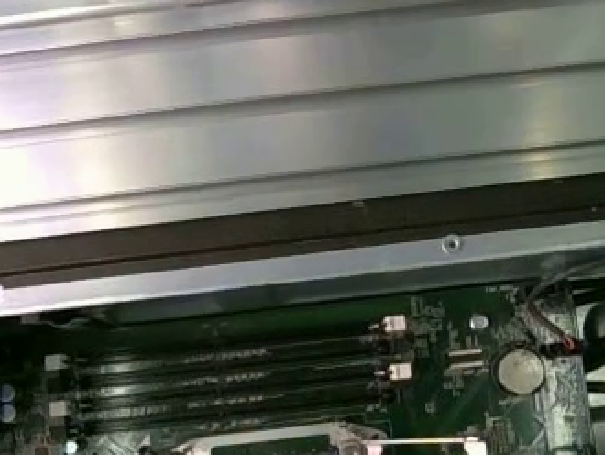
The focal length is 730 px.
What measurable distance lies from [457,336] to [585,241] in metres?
0.15

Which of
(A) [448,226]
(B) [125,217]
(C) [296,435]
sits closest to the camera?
(A) [448,226]

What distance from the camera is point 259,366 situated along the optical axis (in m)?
0.32

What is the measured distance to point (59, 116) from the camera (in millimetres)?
372

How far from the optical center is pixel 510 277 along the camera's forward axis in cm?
32.6

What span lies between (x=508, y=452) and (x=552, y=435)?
2.1cm

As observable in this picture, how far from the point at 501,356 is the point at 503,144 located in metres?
0.11

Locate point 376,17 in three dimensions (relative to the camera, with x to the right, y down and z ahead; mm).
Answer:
(37, -105, 380)

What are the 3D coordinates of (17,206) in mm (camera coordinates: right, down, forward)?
(-142, -10, 362)

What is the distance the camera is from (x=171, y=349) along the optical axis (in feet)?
1.06

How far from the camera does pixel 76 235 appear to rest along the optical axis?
182 millimetres

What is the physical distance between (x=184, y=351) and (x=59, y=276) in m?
0.15

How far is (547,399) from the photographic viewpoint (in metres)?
0.32

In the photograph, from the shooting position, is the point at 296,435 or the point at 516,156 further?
the point at 516,156

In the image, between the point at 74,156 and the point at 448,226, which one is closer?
the point at 448,226

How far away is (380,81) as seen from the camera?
373 millimetres

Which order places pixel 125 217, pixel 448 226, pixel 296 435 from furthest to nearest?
1. pixel 125 217
2. pixel 296 435
3. pixel 448 226

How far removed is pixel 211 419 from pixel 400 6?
225 mm

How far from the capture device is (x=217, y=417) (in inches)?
12.46

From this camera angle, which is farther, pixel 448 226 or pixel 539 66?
pixel 539 66

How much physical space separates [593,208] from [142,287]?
0.375 feet

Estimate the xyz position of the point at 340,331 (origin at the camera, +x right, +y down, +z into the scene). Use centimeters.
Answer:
(1.7, 4.7, 32.3)

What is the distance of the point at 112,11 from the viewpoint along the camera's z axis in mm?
383
